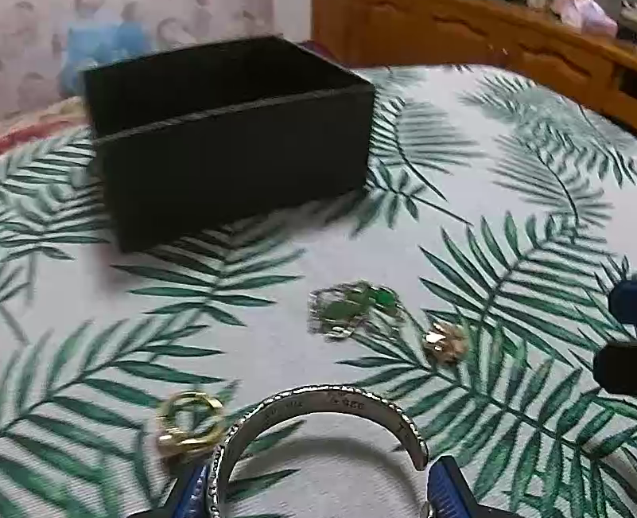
Prompt: Does the spot at pixel x=605, y=82 sit beyond the 270 centimeters mark from the camera?
Response: No.

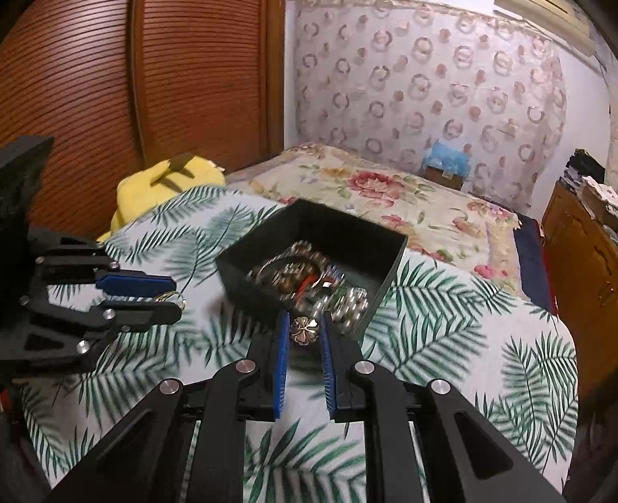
Prompt: Does the spot at pixel x=230, y=146 sit beyond the 250 centimeters mark from the camera?
Response: No.

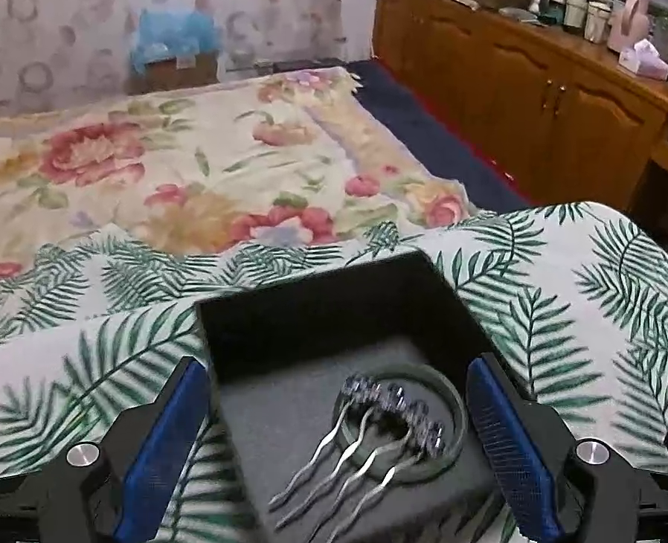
Prompt: Does the spot at pixel x=222, y=452 sit beyond the 40 centimeters mark from the camera?
Response: No.

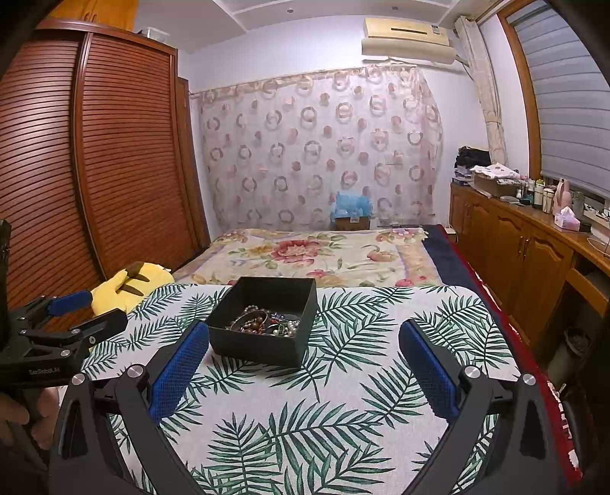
Prompt: Does the spot at pixel x=175, y=136 sit beyond the 60 centimeters mark from the camera?
Response: Yes.

